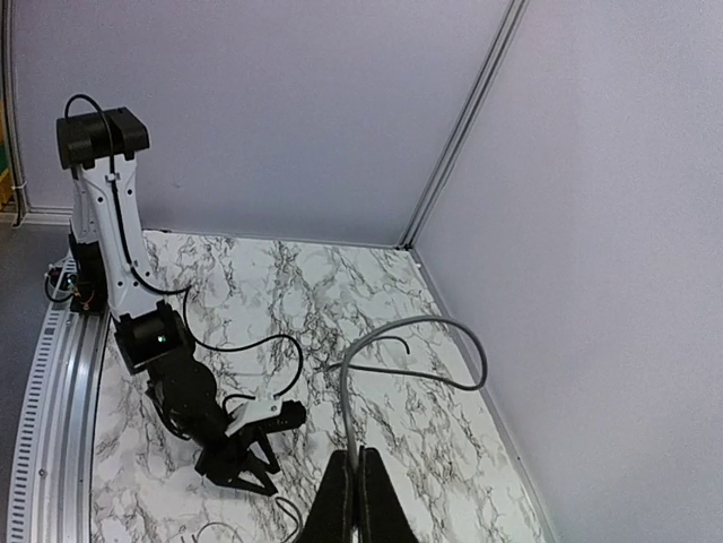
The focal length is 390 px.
From this vantage point, how far off is the point at (595, 84)? No need to be exact.
Answer: About 54 centimeters from the camera.
Depth reading at the point at (686, 306)? No need to be exact.
Answer: It's about 40 centimeters away.
In terms of distance to the camera, which is greater: the point at (231, 341) or the point at (655, 372)?
Answer: I think the point at (231, 341).
So how far away from us is the point at (268, 401) in this picture? No need to be exact.
Answer: The depth is 42 centimeters.
Can you tell how far the point at (375, 422) is from the camera? No need to be exact.
Answer: I'd say 63 centimeters.
camera to the point at (416, 206) distance pls
No need to be exact.
Answer: Roughly 105 centimeters.
distance from the point at (655, 372) to the point at (416, 206)? No need to be exact.
Answer: Straight line: 75 centimeters.
